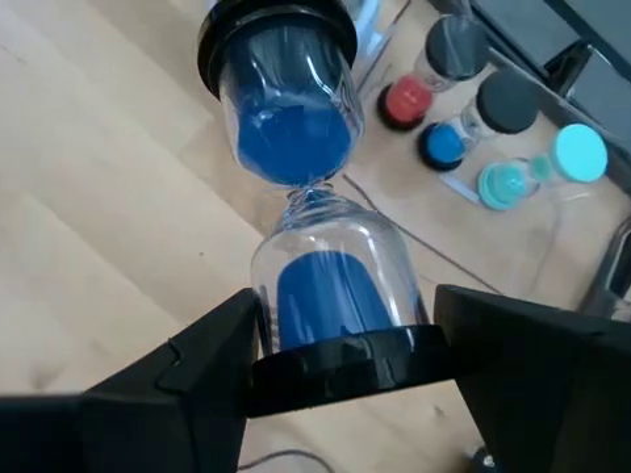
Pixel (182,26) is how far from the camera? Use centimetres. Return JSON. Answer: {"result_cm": 36.1}
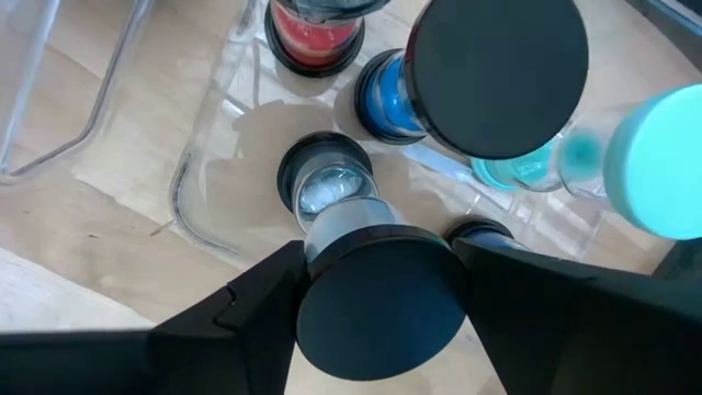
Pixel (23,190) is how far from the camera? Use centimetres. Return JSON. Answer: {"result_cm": 17.0}
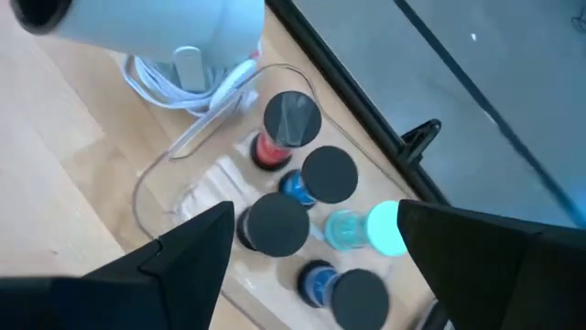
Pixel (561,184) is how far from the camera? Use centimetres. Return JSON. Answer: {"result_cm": 163.2}
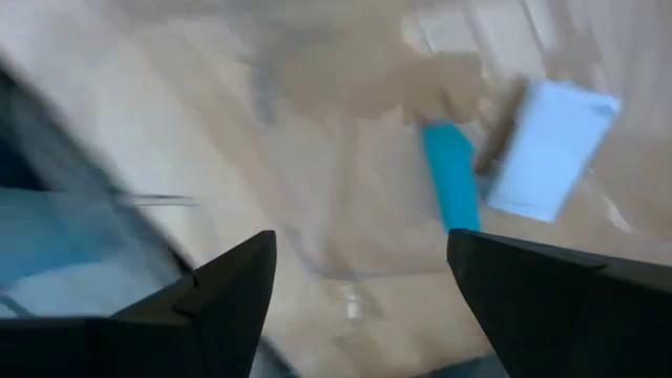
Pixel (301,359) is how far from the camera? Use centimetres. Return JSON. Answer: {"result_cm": 26.0}
